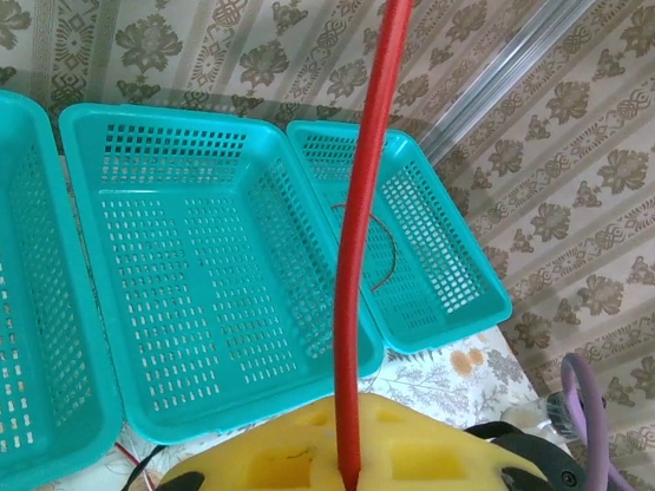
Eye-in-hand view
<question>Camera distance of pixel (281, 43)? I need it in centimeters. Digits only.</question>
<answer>56.7</answer>
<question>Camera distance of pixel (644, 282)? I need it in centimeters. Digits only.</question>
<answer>65.5</answer>
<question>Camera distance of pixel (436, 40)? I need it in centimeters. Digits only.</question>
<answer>67.5</answer>
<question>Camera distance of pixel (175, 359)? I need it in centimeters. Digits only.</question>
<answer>48.5</answer>
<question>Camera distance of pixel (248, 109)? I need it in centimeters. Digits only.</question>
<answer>64.1</answer>
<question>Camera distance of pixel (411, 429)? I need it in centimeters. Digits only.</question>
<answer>7.5</answer>
